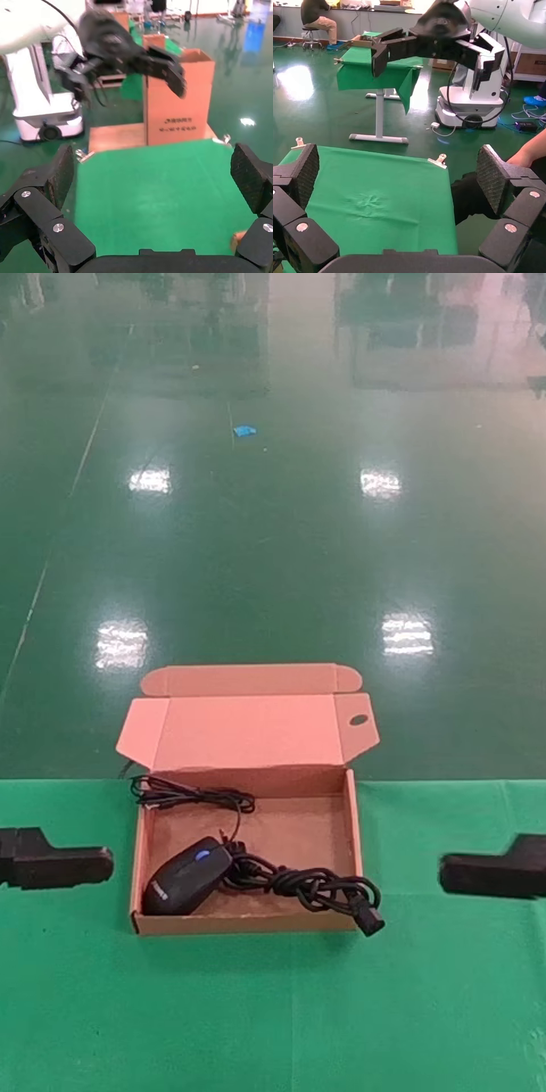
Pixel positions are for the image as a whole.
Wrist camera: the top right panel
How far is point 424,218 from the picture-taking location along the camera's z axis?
0.696 m

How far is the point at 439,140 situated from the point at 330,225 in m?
1.941

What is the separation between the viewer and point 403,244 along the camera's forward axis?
2.030 feet

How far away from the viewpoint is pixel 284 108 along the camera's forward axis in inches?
106.85

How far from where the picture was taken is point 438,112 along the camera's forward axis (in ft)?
9.233

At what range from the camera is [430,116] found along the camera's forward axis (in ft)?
9.534

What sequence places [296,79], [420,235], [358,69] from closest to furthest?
[420,235], [358,69], [296,79]

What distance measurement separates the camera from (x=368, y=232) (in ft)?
2.076

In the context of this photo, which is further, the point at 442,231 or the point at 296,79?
the point at 296,79

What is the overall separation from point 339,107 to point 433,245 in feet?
8.212

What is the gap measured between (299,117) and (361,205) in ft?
7.309

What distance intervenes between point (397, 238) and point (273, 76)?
3626 mm

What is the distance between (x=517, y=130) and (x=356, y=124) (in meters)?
1.770

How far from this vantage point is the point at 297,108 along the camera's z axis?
2.747 m

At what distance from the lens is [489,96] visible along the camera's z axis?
265.2 centimetres

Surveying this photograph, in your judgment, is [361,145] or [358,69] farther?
[361,145]

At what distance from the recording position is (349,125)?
2.568 metres

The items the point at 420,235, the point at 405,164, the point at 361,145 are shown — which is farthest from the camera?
the point at 361,145

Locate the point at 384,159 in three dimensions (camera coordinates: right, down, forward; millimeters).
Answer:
(-93, 83, 888)

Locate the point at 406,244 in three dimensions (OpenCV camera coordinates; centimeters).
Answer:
(-0.8, 27.2, 62.1)

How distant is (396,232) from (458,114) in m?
2.179

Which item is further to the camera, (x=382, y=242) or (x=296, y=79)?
(x=296, y=79)

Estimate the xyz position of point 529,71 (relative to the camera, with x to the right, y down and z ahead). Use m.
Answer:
(1.861, -1.025, 4.078)
